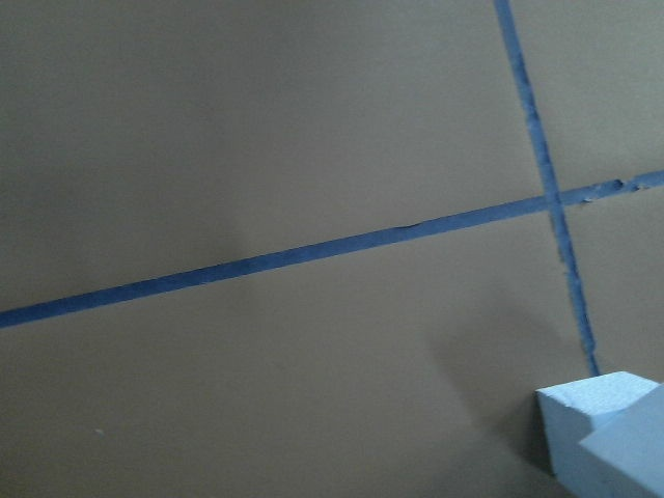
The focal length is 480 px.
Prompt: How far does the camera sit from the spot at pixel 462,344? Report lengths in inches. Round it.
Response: 12 in.

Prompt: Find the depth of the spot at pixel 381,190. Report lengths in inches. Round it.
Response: 12 in.

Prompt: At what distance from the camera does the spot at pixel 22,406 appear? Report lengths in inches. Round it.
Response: 12 in.

